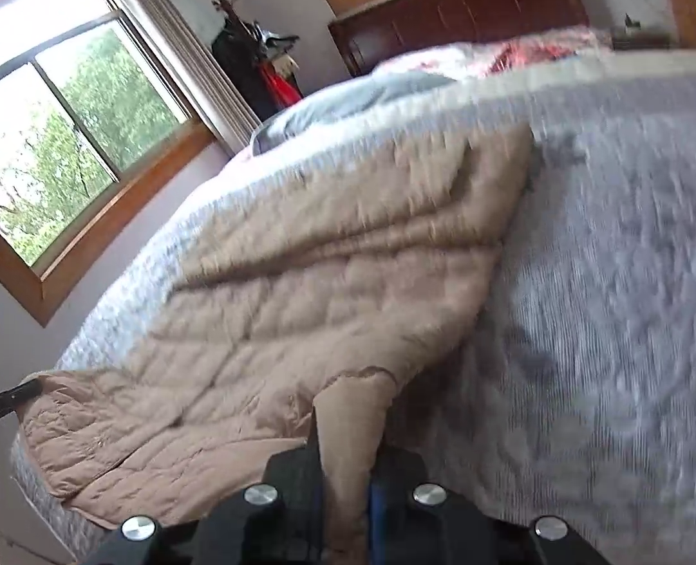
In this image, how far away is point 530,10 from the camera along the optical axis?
6.324ft

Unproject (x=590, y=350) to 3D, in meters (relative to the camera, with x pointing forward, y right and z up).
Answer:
(0.215, 0.155, -0.040)

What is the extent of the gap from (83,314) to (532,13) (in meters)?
3.057

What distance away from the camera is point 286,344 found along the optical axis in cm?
34.7

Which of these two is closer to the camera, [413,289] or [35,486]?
[413,289]

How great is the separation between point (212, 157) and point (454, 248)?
6.975 ft

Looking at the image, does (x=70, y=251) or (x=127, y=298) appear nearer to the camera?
(x=127, y=298)

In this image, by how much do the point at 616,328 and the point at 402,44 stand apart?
282.2cm

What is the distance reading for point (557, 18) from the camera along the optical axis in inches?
74.33

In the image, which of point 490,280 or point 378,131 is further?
point 378,131

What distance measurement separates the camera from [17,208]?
4.259 ft

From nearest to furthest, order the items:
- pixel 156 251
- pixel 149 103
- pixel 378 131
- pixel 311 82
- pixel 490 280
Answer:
pixel 490 280 < pixel 378 131 < pixel 156 251 < pixel 149 103 < pixel 311 82

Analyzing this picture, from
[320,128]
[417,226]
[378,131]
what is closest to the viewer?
[417,226]

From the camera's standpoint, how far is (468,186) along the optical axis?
0.367 meters

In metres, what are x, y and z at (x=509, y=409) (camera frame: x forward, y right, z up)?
(0.206, 0.094, -0.072)

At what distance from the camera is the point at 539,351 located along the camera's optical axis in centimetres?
22.7

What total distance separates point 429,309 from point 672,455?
0.196 metres

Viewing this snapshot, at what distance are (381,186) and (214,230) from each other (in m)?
0.323

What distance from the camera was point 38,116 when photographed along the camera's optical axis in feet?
4.540

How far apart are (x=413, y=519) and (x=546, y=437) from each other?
15.0 cm

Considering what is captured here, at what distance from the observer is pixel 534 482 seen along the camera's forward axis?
0.168 meters

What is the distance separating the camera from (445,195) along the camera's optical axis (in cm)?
36.5

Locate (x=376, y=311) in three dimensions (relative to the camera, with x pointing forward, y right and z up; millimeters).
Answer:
(317, 23, -23)
